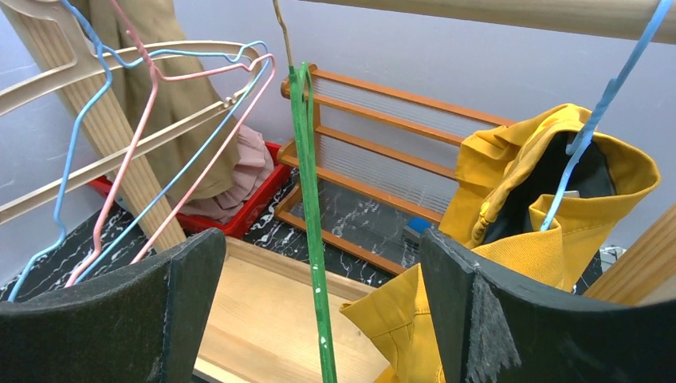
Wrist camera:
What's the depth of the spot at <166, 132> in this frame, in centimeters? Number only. 40.7
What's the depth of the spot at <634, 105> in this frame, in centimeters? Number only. 54.7
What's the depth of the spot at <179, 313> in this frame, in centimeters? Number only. 10.5
